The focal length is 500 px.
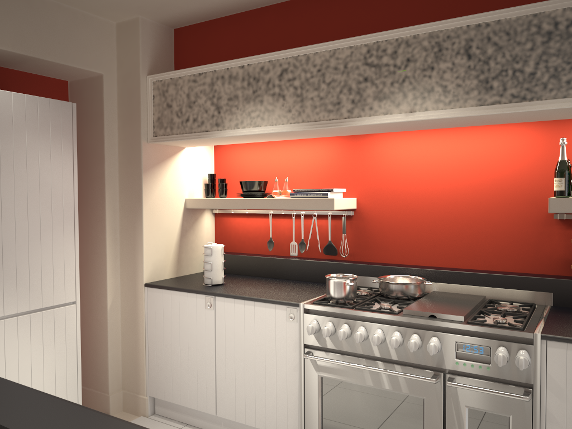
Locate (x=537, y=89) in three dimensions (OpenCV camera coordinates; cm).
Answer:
(120, -59, 237)

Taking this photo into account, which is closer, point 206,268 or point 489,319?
point 489,319

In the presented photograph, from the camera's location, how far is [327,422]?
2.96 metres

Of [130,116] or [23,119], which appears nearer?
[23,119]

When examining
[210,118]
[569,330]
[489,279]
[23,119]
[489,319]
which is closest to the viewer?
[569,330]

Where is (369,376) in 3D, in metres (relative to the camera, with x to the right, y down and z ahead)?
(0.47, 0.93, 2.78)

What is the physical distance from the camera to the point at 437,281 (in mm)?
3254

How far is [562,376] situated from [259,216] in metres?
2.51

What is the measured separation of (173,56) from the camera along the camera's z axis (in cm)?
396

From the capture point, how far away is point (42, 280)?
9.87ft

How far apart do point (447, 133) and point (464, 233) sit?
26.7 inches

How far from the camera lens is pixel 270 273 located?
13.0 feet

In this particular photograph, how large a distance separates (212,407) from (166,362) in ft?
1.63

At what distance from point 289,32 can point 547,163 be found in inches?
73.7

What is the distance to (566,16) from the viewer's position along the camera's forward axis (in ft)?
7.52

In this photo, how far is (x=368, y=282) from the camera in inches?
138

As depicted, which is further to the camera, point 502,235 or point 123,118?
point 123,118

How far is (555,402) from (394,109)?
165 cm

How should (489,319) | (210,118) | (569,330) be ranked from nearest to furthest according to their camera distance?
(569,330) → (489,319) → (210,118)

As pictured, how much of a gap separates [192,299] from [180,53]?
6.34ft

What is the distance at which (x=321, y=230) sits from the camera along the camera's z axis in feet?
12.7

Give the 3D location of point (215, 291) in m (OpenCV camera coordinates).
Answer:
(-0.49, 0.55, 3.40)

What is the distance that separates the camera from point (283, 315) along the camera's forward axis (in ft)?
10.1
